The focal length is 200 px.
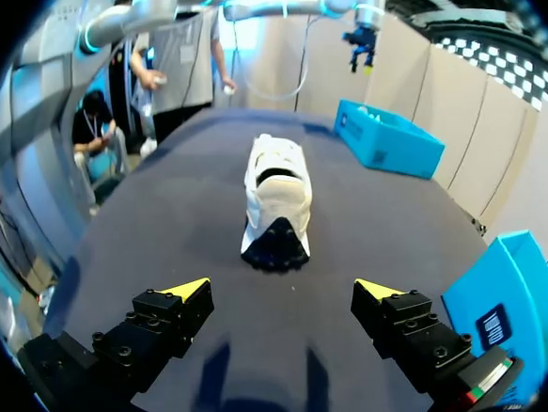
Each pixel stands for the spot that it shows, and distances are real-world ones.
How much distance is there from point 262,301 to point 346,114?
697mm

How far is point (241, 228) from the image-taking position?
1.010ft

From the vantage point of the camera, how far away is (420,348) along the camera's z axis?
0.036m

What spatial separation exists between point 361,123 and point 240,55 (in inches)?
68.73

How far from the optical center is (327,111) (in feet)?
5.846

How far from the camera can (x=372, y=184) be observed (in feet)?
1.483

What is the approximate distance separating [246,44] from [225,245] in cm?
207.2

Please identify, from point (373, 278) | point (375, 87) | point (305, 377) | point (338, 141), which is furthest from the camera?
point (375, 87)

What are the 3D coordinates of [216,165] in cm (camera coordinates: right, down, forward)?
(-13.9, -9.9, 45.9)

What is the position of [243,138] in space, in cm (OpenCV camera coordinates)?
(-9.7, -21.5, 60.3)

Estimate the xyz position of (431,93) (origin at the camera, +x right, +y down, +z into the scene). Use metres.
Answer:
(1.788, -1.318, 1.448)

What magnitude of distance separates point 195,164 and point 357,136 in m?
0.490

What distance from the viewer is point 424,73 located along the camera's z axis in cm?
137.5

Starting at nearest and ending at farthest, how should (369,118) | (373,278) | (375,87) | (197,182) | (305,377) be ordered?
(305,377), (373,278), (197,182), (369,118), (375,87)

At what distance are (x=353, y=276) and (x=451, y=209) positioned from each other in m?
0.456

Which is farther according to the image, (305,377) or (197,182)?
(197,182)

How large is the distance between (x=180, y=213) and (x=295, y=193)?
0.738ft

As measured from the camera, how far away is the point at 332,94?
1.660 metres

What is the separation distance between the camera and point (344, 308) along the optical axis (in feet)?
0.694

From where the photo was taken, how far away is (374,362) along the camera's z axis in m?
0.150

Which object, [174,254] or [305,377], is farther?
[174,254]

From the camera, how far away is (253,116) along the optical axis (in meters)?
0.840

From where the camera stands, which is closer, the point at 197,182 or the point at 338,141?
the point at 197,182
